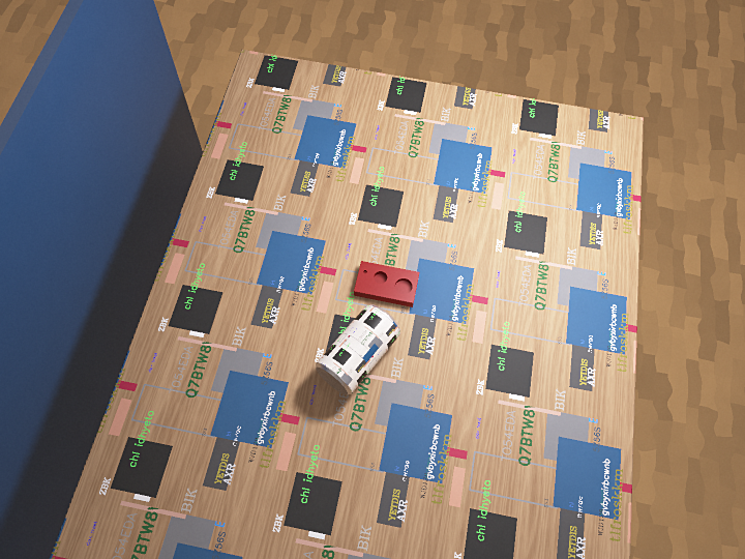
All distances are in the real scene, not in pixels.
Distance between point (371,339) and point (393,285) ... 12.2 centimetres
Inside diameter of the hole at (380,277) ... 2.1 centimetres
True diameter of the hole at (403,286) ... 2.7 centimetres
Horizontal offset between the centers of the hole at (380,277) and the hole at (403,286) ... 3.8 centimetres
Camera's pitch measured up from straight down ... 26°
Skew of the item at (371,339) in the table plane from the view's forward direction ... 35°
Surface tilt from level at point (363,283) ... 0°
